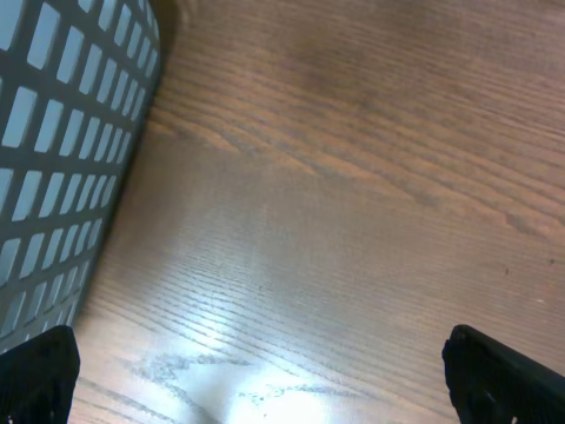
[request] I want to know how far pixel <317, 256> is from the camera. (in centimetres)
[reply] 35.0 cm
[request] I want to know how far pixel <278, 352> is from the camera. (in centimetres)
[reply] 35.3 cm
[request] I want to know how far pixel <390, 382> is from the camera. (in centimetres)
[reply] 35.3 cm
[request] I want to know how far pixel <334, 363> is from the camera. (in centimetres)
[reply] 35.3 cm
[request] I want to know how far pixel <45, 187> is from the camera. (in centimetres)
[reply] 19.9 cm
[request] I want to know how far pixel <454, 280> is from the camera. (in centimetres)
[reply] 34.9 cm
